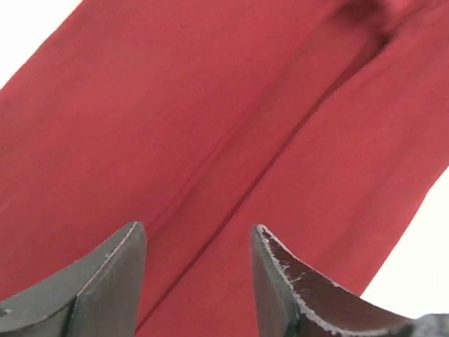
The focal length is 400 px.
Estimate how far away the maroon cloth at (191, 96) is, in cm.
24.9
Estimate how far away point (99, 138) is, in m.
0.232
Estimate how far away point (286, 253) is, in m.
0.112
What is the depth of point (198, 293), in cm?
23.7
